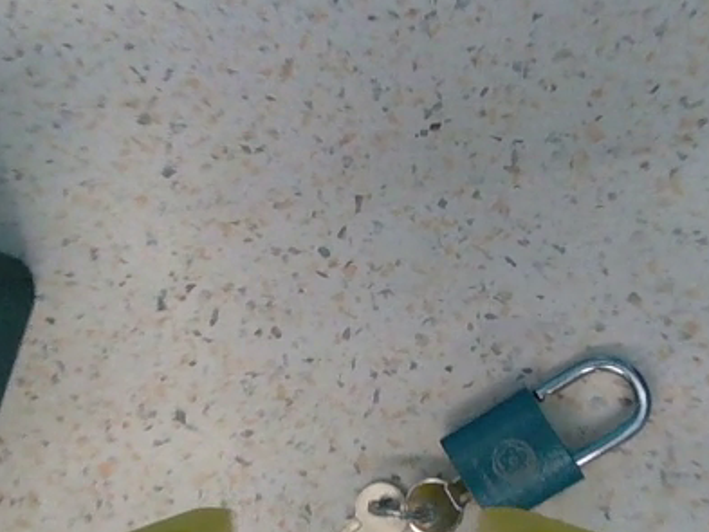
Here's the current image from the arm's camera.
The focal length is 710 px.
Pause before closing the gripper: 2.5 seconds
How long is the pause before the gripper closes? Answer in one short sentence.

The pause before the gripper closes is 2.5 seconds.

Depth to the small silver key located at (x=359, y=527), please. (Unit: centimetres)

17.6 cm

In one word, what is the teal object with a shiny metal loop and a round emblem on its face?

Padlock

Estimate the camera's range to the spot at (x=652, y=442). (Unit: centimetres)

16.5 cm

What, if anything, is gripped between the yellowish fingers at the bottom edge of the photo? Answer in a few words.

Nothing is gripped

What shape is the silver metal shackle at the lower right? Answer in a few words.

A U shape

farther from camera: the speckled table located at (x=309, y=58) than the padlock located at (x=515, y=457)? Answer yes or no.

yes

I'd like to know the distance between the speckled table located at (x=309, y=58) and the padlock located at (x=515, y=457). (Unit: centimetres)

11.6 cm

